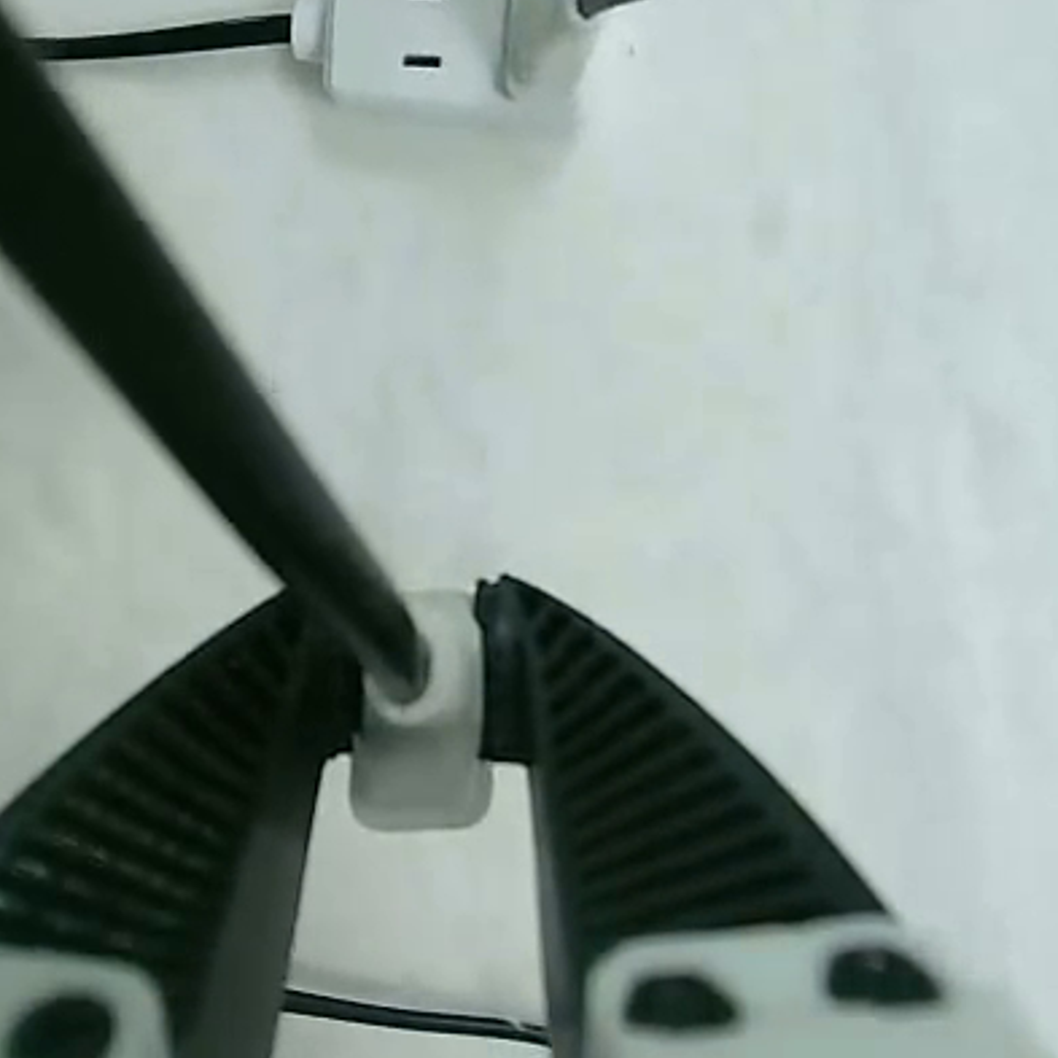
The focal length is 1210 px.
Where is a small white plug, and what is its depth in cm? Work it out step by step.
Position in the image: (421, 755)
Opposite edges: (362, 709), (483, 709)
Apparent size = 483 - 362 = 121 px
Physical size ≈ 1.2 cm
Depth = focal length × physical size / apparent size = 1210 × 1.2 / 121 = 12.0 cm
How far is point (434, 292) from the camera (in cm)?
24.1
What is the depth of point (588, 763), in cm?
10.3
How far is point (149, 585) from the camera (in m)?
0.257
